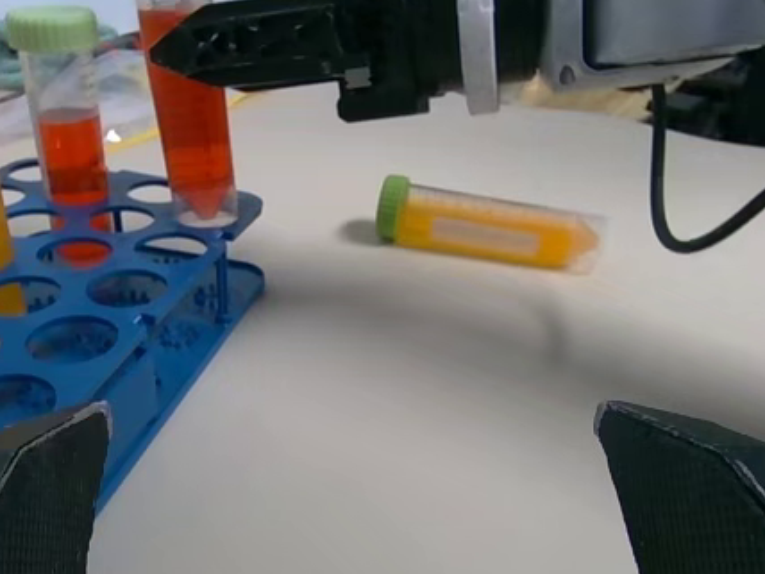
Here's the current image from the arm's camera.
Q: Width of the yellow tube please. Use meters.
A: 0.034
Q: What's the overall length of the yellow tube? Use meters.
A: 0.118
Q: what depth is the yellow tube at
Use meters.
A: 0.377
